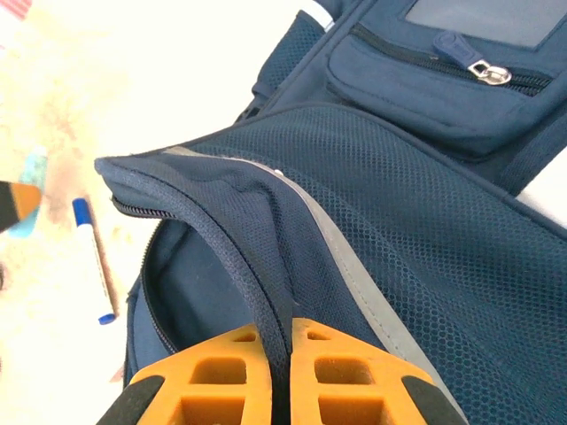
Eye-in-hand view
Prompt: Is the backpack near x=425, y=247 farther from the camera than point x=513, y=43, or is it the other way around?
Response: Point x=513, y=43.

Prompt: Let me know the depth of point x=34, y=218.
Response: ~31.4 cm.

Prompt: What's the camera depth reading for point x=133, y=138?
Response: ~37.0 cm.

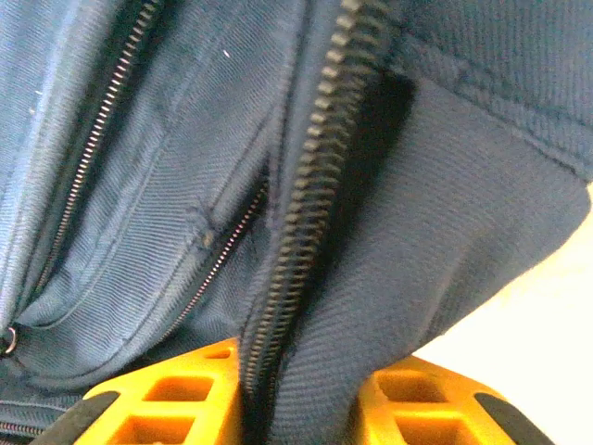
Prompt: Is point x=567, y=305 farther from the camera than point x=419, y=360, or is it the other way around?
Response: Point x=567, y=305.

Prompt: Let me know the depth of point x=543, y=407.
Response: ~10.5 cm.

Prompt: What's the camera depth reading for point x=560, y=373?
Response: ~10.2 cm.

